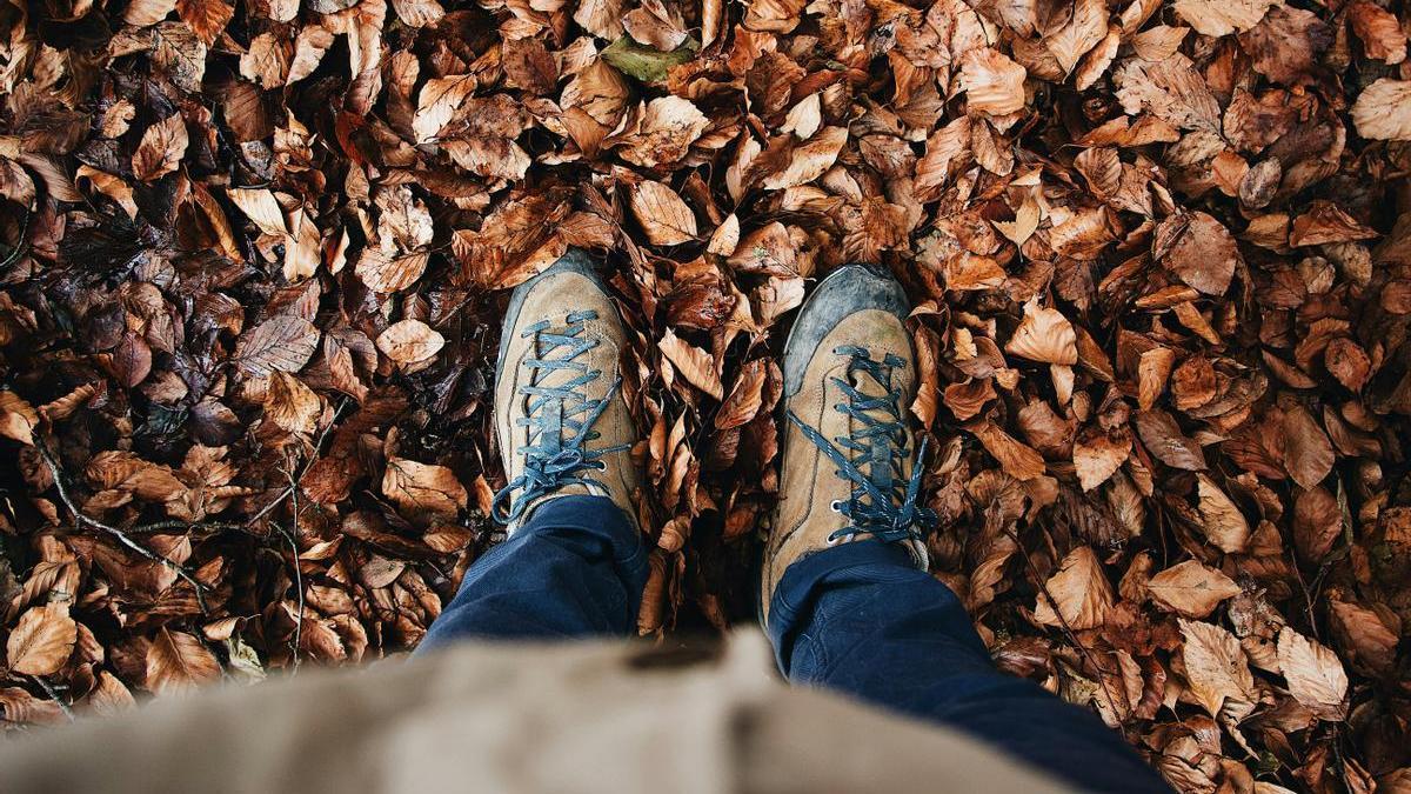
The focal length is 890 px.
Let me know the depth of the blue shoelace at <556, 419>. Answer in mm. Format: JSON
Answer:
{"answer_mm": 693}
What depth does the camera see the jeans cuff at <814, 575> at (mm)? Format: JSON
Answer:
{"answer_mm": 617}
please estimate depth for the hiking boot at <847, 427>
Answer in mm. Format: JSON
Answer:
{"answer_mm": 713}
